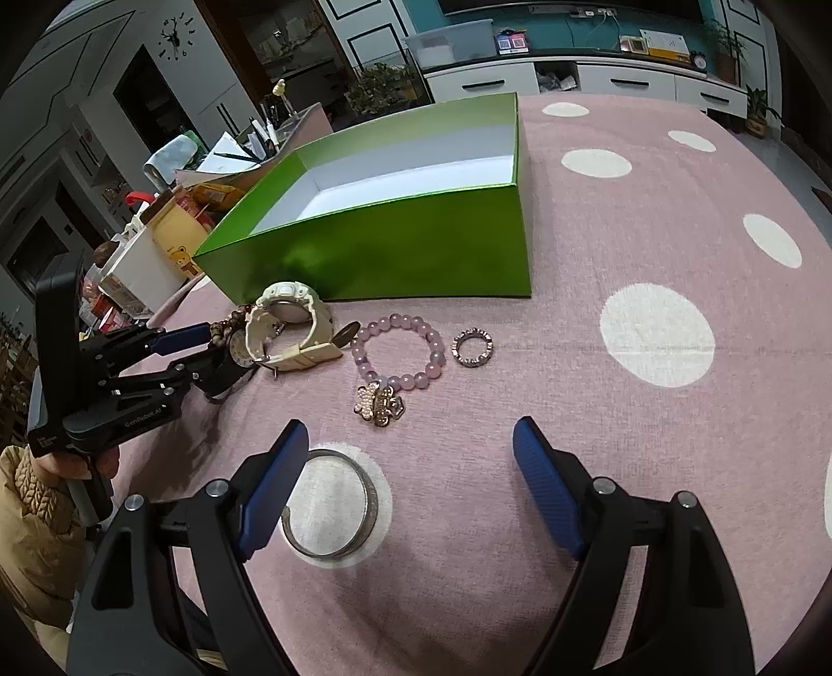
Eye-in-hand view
**Would cropping away the left half of this picture keep the cream plastic watch in view?**
no

**In a coordinate system for this image where y increases upward, would the gold charm get a higher y value than the cream plastic watch?**
no

**To get the cream plastic watch more centred, should the arm rotate the camera a bit right?**
no

